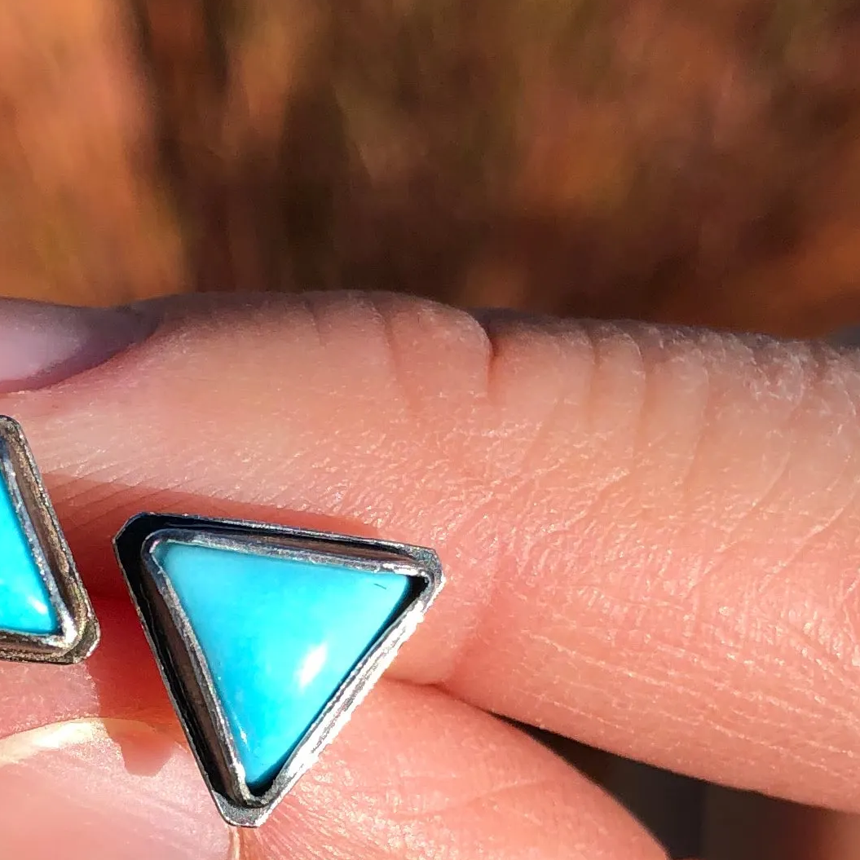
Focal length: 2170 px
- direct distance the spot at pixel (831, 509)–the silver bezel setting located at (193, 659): 30 mm
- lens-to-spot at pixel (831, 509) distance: 92 mm
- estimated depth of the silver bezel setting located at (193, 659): 80 mm
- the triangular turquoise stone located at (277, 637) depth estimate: 81 mm
